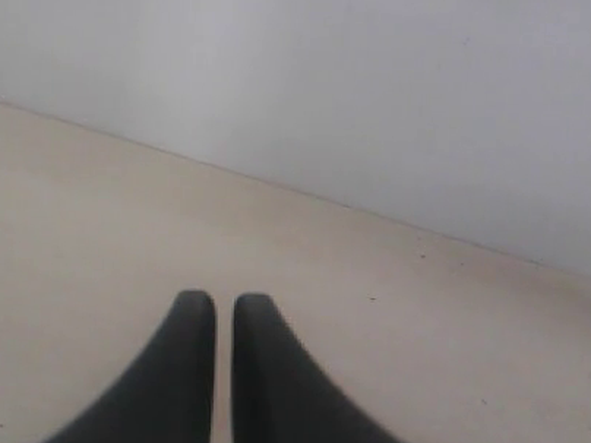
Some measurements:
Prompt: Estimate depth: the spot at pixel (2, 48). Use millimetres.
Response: I'd say 656 millimetres.

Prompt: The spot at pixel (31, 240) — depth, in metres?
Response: Roughly 0.508 metres.

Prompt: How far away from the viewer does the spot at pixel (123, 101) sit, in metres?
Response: Estimated at 0.664 metres.

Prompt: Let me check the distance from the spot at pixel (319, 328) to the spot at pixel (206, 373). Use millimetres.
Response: roughly 425 millimetres

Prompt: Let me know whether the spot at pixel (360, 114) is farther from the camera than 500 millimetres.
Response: Yes.

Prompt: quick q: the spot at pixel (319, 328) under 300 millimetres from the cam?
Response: No.

